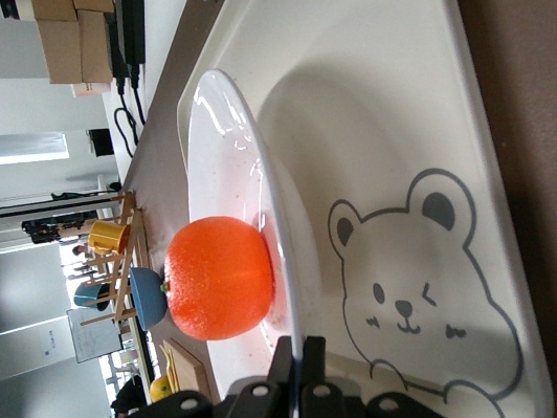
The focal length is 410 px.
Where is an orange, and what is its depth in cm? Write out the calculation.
Location: (219, 283)
Endpoints: (215, 217), (222, 339)
Size in the image = sqrt((222 - 215)^2 + (339 - 217)^2) = 122 px
Real size ≈ 6.8 cm
Distance from the camera = focal length * real size / size in the image = 410 * 6.8 / 122 = 22.9 cm
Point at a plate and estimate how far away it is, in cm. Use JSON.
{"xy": [238, 181], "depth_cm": 25.9}
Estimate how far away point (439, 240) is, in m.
0.166
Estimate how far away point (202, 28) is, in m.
0.372
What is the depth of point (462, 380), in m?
0.169
